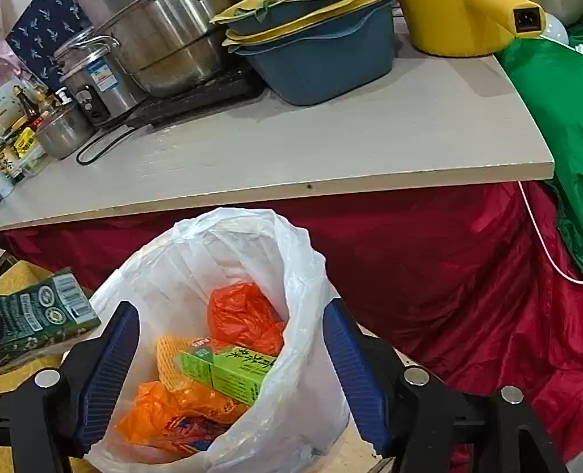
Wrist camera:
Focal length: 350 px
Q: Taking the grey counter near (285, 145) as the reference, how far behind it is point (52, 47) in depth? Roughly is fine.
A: Depth difference is 54 centimeters.
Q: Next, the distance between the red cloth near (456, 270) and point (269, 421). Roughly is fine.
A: I'd say 43 centimeters.
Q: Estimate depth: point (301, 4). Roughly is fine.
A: 30 centimeters, roughly.
